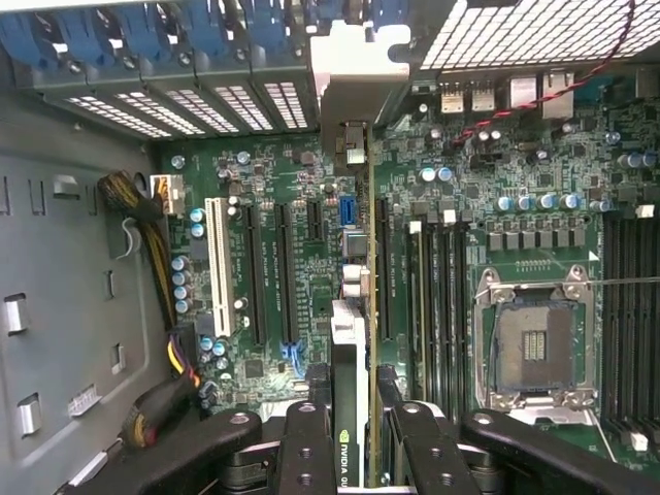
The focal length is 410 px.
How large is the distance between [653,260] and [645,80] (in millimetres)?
109

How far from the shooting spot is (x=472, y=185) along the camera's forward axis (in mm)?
253

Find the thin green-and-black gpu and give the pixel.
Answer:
(356,310)

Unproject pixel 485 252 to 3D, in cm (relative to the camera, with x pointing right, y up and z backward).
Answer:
(9.9, 0.0, -25.6)

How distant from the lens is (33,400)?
151 mm

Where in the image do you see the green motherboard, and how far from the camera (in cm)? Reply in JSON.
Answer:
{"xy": [279, 206], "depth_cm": 24.8}

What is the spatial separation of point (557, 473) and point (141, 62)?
0.567ft

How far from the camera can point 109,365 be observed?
0.661 feet

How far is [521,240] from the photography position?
251 mm

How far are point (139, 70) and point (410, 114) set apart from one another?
15.8cm

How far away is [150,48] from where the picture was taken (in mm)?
136

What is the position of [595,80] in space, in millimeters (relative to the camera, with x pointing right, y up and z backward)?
(156, 100, -234)

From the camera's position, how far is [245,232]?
9.98 inches

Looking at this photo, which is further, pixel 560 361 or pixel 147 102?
pixel 560 361

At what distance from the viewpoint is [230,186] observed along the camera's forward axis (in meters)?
0.26

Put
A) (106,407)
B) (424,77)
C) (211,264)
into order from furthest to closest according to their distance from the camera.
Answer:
(211,264) > (424,77) > (106,407)

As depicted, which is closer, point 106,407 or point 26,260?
point 26,260

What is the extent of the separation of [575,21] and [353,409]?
0.18 metres

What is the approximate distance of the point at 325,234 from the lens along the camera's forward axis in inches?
10.12
